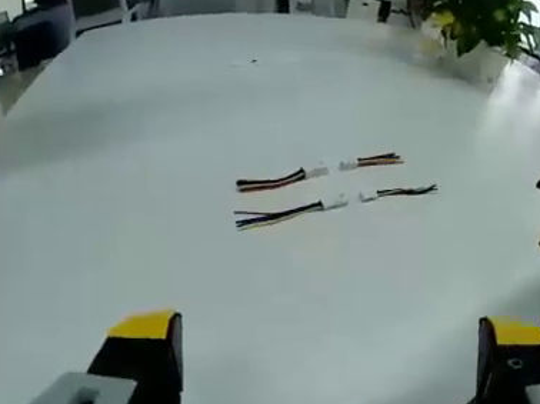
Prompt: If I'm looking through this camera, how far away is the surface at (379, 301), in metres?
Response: It's 0.199 m away.

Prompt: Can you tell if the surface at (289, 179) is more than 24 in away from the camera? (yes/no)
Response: no

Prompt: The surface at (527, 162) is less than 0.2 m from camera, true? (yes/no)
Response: no

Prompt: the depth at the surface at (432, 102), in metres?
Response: Approximately 0.478 m.

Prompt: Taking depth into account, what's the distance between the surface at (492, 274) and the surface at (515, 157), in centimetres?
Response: Around 28.1 cm, point to point.

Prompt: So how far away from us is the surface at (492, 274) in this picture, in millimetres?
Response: The camera is 209 mm from the surface at (492, 274).

